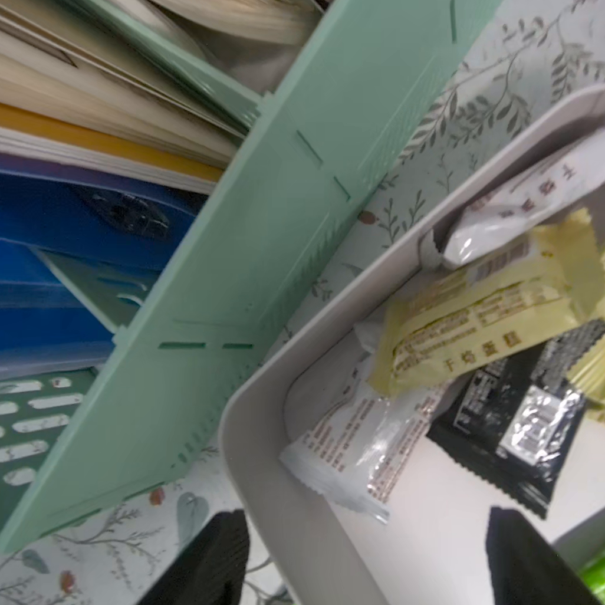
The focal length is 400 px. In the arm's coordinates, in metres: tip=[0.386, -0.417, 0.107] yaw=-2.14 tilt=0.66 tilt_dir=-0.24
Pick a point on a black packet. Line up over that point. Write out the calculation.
Black packet: at (513, 424)
Going straight down, the gripper lands at: (406, 460)
Error right in the picture ~ 0.043 m
Error up in the picture ~ 0.016 m
Picture right, in the arm's axes = (cos(yaw), sin(yaw)) = (cos(-2.14), sin(-2.14)) = (-0.539, -0.842)
Picture up, in the arm's axes = (-sin(yaw), cos(yaw)) = (0.842, -0.539)
Move = error right * picture right + error up * picture up = 0.043 * (-0.539, -0.842) + 0.016 * (0.842, -0.539) = (-0.010, -0.045) m
New position = tip + move = (0.386, -0.417) + (-0.010, -0.045) = (0.376, -0.462) m
Length of the move = sqrt((-0.010)**2 + (-0.045)**2) = 0.046 m
Lined up before moving (within 0.02 m)? 0.046 >= 0.02, so no
